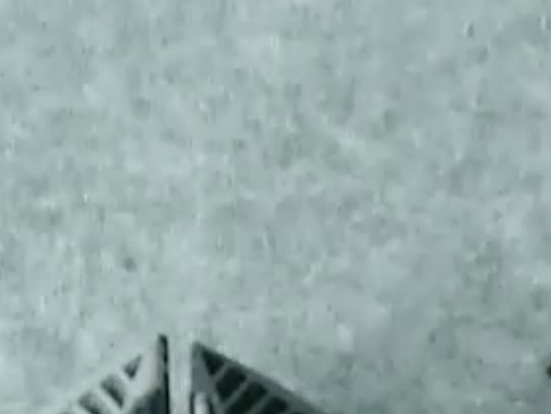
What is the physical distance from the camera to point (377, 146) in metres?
0.233

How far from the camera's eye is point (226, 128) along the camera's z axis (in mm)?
229

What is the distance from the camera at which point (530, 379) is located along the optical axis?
0.208m

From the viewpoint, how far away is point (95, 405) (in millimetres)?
113

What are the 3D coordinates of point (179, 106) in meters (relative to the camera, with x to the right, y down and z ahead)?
(-0.025, -0.026, 0.230)

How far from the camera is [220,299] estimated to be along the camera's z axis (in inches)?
8.14

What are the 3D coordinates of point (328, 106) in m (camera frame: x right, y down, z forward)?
(0.014, -0.027, 0.237)

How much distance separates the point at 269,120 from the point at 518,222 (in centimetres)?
6.9

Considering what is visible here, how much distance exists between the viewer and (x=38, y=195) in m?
0.212

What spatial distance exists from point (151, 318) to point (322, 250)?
0.044 metres

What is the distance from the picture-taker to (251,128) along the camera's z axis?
0.755 feet

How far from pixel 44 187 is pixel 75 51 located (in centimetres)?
4.1

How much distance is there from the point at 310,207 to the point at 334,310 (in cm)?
2.8

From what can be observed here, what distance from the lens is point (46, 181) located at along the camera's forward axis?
21.4 centimetres

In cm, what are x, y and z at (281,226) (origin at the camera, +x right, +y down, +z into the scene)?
(0.1, 0.5, 21.7)

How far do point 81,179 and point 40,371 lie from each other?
48 millimetres

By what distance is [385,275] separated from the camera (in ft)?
0.702

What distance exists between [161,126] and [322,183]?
0.043 meters
